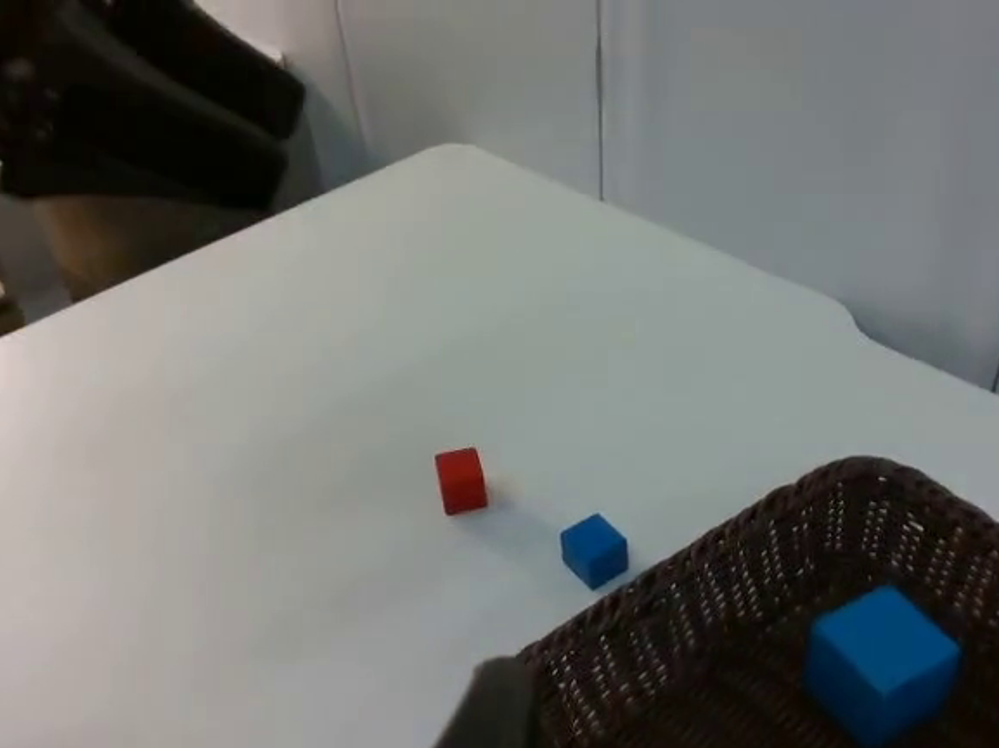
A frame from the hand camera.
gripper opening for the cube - 7.1 cm
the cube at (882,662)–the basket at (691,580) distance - 10.2 cm
